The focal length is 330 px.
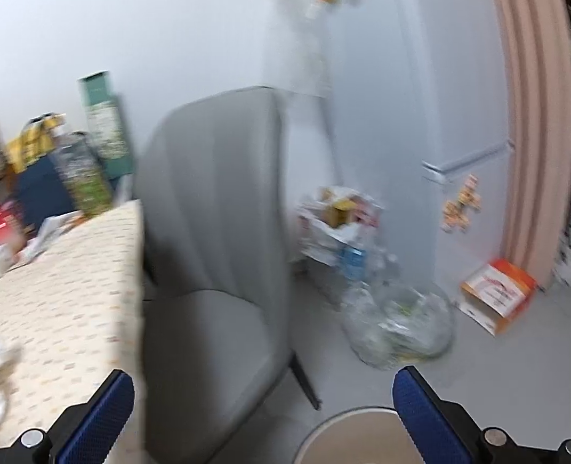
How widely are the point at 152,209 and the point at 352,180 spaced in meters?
0.768

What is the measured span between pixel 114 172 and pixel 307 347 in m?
0.900

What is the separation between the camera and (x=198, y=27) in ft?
3.042

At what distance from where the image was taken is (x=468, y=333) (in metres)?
0.996

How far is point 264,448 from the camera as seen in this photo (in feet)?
2.674

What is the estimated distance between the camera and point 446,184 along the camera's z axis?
834 mm

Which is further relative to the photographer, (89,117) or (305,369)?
(305,369)

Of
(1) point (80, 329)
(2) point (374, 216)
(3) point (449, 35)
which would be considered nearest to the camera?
(1) point (80, 329)

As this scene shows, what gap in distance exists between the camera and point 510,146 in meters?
0.922

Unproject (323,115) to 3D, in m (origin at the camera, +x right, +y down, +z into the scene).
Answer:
(0.150, -0.453, 1.213)

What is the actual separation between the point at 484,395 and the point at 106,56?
1609mm

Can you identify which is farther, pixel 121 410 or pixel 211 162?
pixel 211 162

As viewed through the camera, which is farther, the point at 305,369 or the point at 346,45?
the point at 305,369

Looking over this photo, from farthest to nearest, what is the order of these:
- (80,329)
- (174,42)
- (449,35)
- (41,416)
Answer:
(174,42), (449,35), (80,329), (41,416)

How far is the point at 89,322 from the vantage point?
318 millimetres

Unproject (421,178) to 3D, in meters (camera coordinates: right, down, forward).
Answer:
(0.393, -0.164, 0.883)

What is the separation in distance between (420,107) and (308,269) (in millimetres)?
861

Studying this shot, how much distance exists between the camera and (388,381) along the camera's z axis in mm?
931

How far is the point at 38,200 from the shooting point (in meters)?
0.640

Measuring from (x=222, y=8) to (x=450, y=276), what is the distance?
119.8 centimetres

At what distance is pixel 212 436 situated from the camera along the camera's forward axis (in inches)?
18.67

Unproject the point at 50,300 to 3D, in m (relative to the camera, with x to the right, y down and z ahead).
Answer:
(-0.343, 0.090, 0.383)

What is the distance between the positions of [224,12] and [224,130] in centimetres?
63.5
